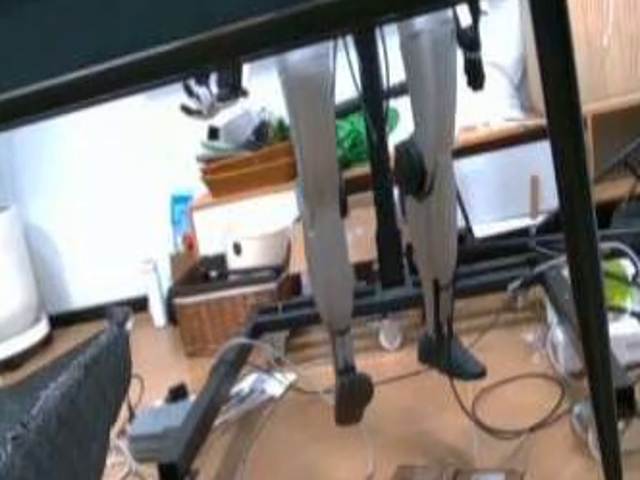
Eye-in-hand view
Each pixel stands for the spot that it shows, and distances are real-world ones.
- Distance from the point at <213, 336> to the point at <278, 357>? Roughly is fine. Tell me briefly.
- ~0.3 m
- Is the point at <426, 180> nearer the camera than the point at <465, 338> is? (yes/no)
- Yes
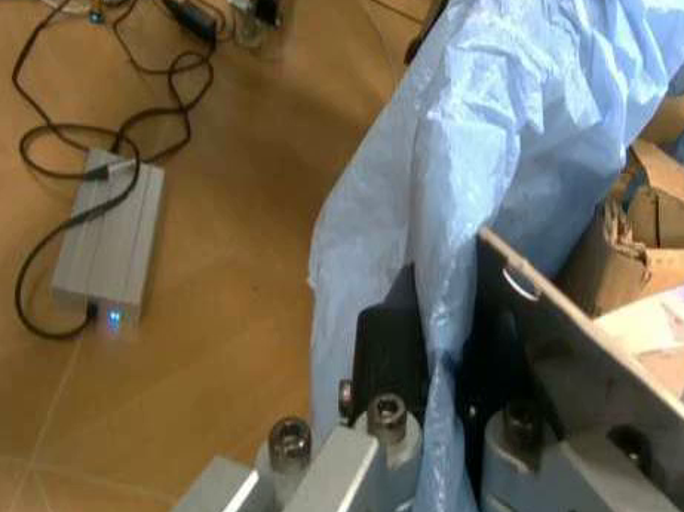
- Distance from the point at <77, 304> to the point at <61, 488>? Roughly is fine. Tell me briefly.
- ~0.2 m
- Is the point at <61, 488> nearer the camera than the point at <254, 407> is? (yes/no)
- Yes
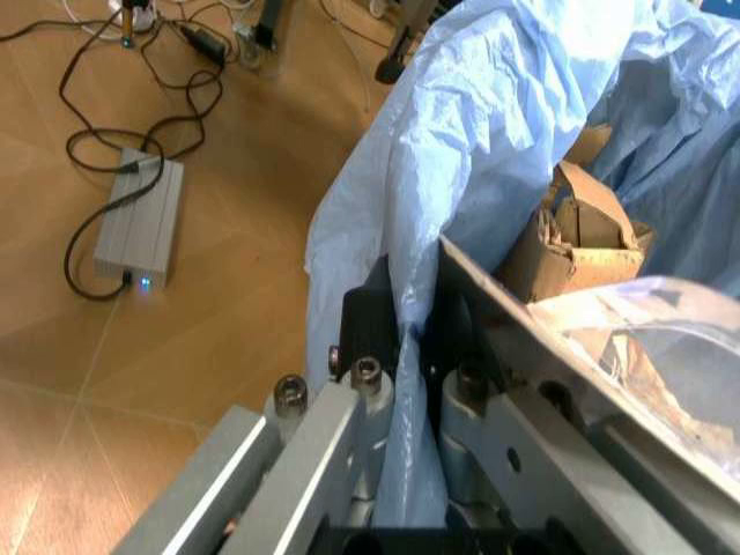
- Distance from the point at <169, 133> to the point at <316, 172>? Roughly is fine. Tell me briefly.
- ~0.4 m
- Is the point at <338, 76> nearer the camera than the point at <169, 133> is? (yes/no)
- No
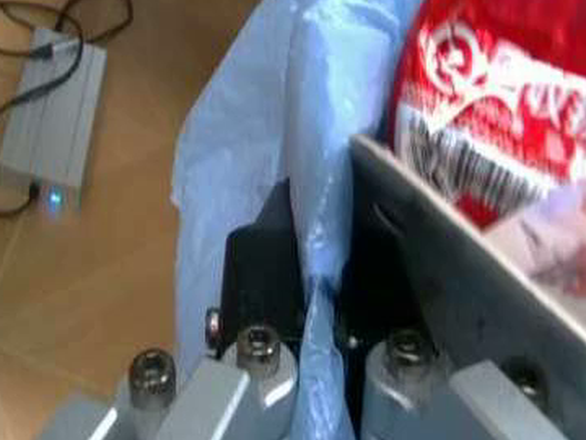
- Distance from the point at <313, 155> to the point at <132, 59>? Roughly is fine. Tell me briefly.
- ~1.0 m
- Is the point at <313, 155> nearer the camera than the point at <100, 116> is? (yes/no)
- Yes
